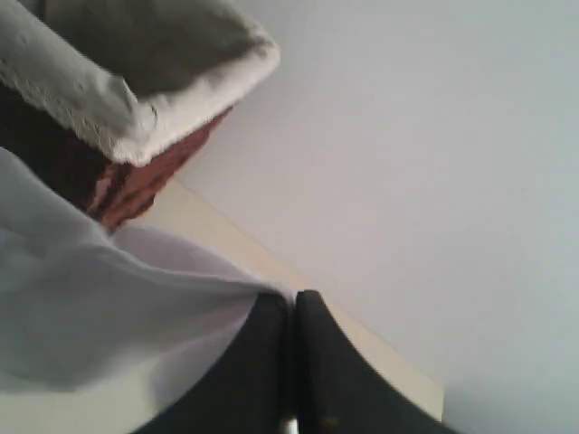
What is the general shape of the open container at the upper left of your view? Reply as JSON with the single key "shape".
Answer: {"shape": "rectangular box"}
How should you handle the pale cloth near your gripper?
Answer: Hold it firmly and lift it slowly so it doesn't snag on the container.
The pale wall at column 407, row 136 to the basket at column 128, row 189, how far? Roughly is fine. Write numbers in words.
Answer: three hundred forty-six millimetres
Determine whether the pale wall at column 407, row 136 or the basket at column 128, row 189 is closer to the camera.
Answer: the basket
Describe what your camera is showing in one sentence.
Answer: A tilted, blurry view shows a fabric-lined, basket-like container with reddish-brown sides at the upper left, a pale cloth below it, a plain light wall, and a dark gripper at the bottom edge.
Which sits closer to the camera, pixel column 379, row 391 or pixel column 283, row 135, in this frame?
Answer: pixel column 379, row 391
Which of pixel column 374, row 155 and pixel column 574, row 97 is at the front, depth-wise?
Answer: pixel column 574, row 97
